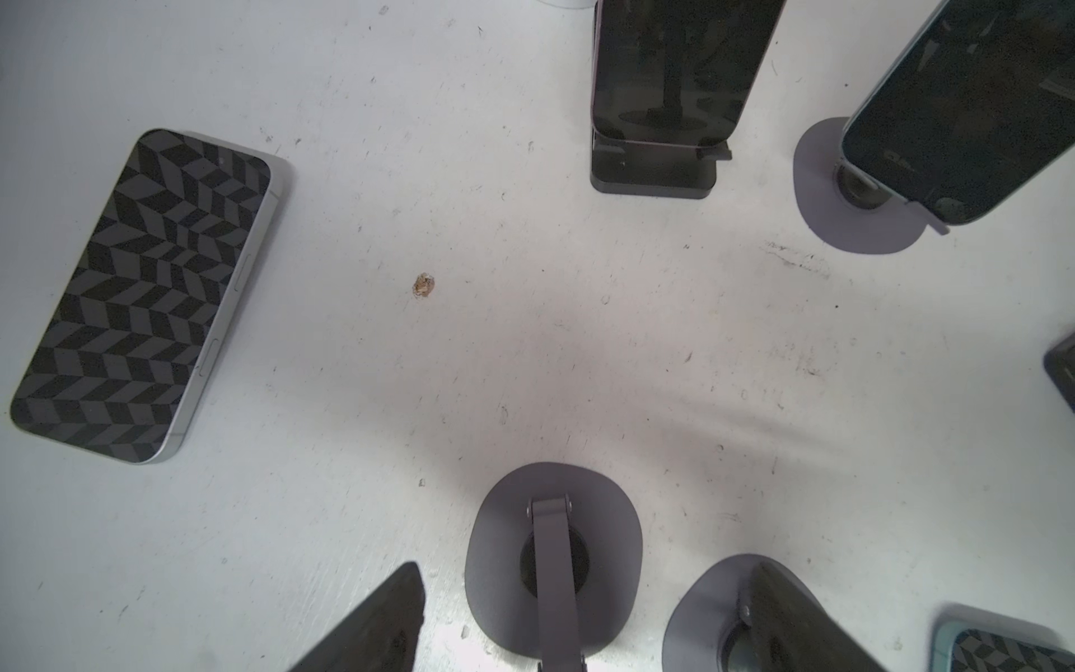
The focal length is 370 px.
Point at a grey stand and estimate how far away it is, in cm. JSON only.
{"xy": [882, 229], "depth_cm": 22.4}
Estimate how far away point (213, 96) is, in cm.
20.8
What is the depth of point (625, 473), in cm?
19.1
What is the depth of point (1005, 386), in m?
0.214
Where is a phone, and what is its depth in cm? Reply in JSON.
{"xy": [964, 120], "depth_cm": 15.5}
